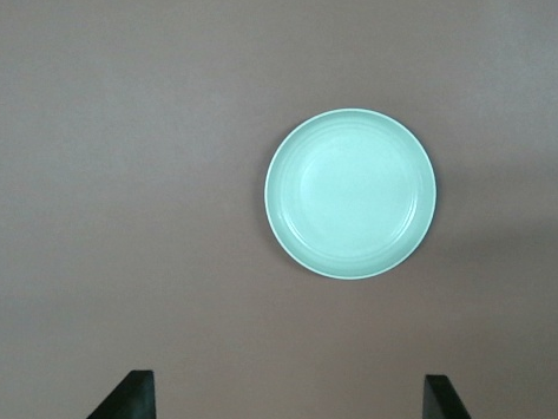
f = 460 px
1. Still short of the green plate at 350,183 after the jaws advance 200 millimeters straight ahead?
yes
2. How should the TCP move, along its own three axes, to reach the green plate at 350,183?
1.9 inches to the right, 3.0 inches up and 15.6 inches forward
